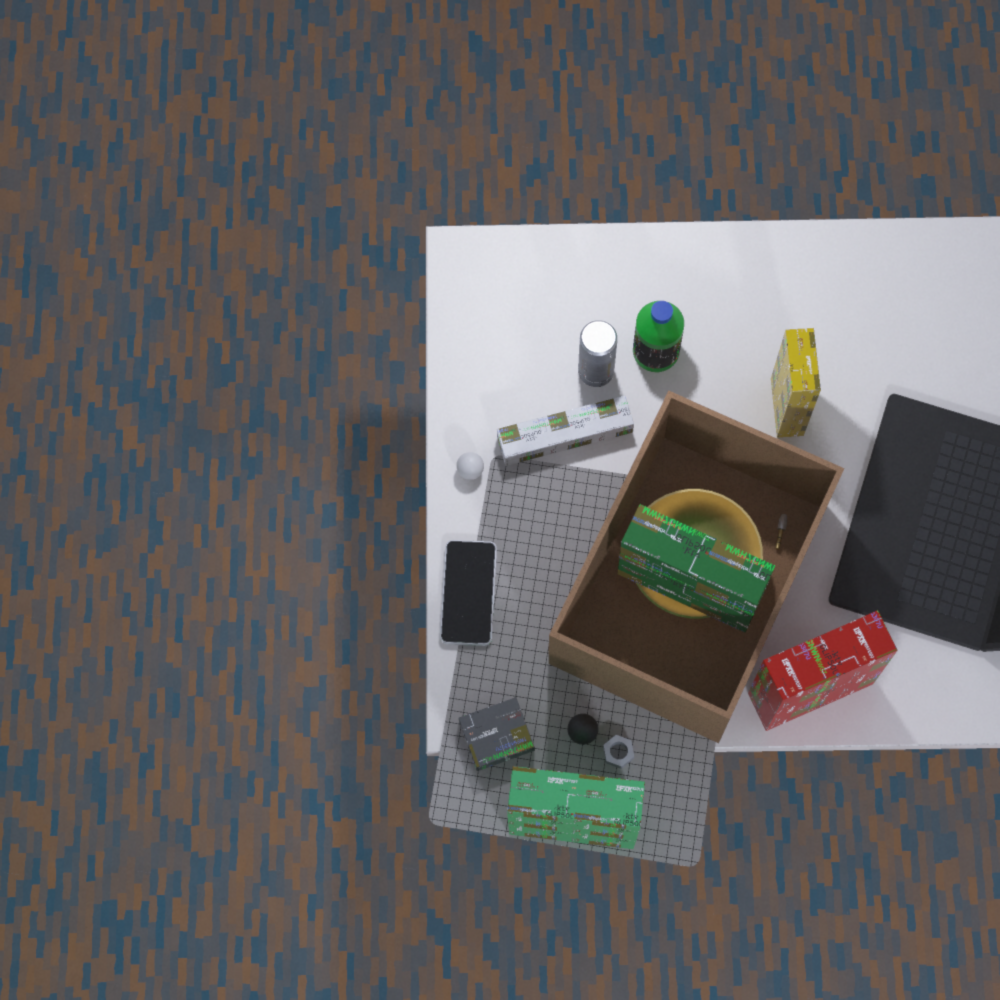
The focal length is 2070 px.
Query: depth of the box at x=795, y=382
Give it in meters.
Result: It's about 2.80 m away.
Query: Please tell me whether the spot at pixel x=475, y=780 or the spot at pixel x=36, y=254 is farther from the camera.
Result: The spot at pixel x=36, y=254.
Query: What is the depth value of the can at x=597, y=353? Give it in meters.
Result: Estimated at 2.88 m.
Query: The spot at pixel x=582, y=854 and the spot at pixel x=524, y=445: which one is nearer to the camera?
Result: It looks like the spot at pixel x=524, y=445 is nearer.
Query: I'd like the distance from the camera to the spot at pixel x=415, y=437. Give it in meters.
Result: About 3.73 m.
